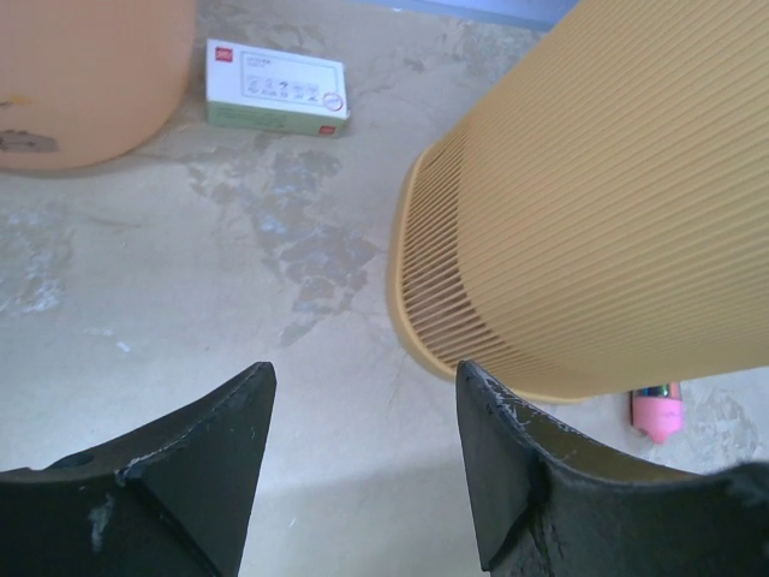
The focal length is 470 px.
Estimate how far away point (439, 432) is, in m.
0.383
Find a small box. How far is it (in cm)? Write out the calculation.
Pixel: (262, 89)
Opposite edges: (207, 82), (344, 95)
Size in pixels = sqrt((344 - 207)^2 + (95 - 82)^2) = 138 px
True size ≈ 10.9 cm
Depth = focal length * true size / size in pixels = 470 * 10.9 / 138 = 37.1 cm
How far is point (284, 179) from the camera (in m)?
0.392
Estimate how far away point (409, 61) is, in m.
0.476
